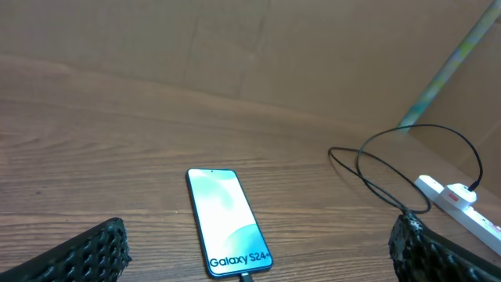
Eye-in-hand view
the phone depth estimate - 12.1 inches
the phone lateral displacement - 1.1 inches left
